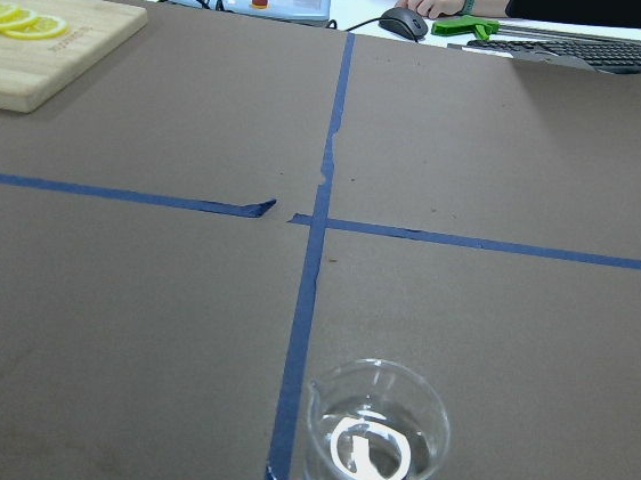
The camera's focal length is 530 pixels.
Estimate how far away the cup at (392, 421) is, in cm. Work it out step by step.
True size ≈ 6.7 cm
Endpoints: (308, 421), (447, 421)
Size in the image = 447 - 308 = 139 px
Distance from the camera = focal length * true size / size in the image = 530 * 6.7 / 139 = 25.5 cm
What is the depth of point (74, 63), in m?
0.464
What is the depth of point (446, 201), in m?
0.405
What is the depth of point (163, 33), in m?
0.590
